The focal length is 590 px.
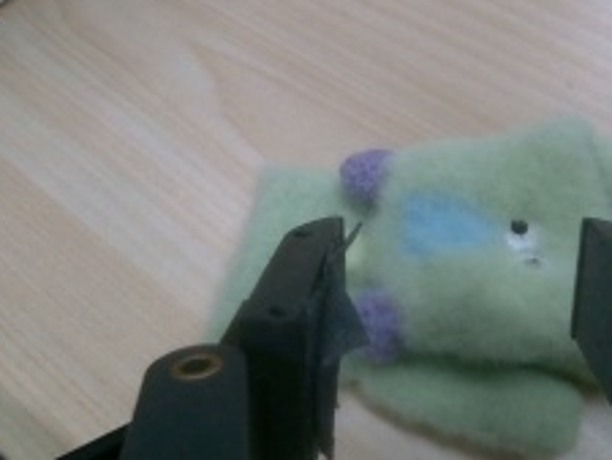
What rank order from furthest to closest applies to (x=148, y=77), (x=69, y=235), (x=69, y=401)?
(x=148, y=77), (x=69, y=235), (x=69, y=401)

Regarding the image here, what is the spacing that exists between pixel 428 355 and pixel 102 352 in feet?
0.281

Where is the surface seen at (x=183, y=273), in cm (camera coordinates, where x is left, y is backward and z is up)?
(3.3, -17.2, -1.2)

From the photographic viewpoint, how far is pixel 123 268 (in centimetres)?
17.6

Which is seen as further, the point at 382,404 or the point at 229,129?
the point at 229,129

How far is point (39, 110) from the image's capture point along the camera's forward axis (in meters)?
0.209

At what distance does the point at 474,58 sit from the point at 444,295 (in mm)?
102

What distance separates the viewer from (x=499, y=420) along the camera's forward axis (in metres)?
0.130

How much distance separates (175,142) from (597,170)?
0.127 meters

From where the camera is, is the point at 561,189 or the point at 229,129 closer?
the point at 561,189

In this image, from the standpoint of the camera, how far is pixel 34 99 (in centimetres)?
21.2

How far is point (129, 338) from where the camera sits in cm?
16.5

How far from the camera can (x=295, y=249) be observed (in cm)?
9.2

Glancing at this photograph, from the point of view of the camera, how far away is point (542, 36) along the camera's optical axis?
19.5 centimetres

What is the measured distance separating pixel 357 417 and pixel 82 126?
0.128m

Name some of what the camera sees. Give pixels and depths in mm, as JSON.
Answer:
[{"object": "mitten", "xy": [471, 262], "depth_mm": 131}]

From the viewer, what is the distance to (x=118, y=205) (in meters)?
0.186

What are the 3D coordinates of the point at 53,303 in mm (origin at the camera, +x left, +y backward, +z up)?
(67, -174, -20)
